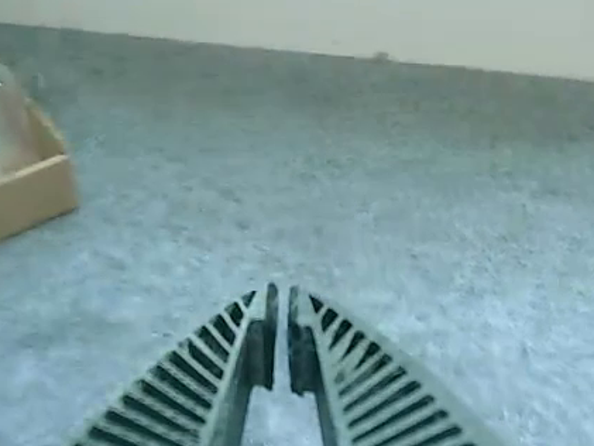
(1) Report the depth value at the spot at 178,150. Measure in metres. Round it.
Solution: About 0.44 m.
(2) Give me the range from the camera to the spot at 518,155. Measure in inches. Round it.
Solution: About 18 in.
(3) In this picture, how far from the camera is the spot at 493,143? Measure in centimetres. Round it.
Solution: About 46 cm.
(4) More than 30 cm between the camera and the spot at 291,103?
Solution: Yes.
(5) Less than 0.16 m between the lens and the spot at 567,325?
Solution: No.
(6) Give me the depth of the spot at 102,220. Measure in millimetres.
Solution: About 390 mm.
